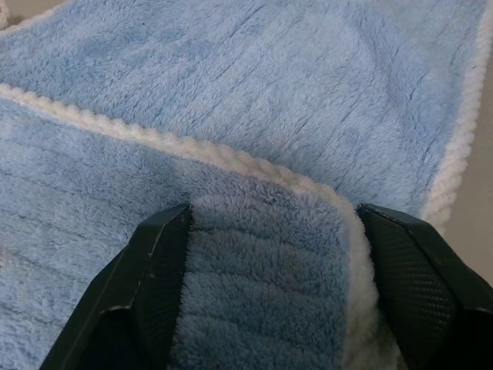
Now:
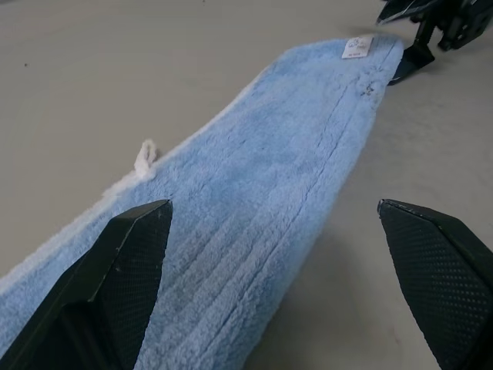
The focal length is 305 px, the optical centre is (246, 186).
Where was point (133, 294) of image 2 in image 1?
on the gripper
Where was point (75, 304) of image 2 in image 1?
on the gripper
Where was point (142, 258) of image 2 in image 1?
on the gripper
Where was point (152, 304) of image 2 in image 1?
on the gripper
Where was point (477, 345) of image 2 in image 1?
on the gripper
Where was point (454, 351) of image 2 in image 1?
on the gripper
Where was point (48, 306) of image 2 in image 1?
on the gripper
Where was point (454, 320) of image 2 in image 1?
on the gripper
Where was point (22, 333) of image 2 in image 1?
on the gripper
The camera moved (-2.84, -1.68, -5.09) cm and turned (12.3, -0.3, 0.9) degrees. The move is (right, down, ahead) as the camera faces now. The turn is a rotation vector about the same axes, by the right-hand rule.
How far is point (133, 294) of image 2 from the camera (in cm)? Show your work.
In image 1: it moves with the camera, so can't triangulate
Depth ≈ 7.0 cm
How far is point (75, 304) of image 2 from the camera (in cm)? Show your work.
In image 1: it moves with the camera, so can't triangulate
Depth ≈ 5.6 cm
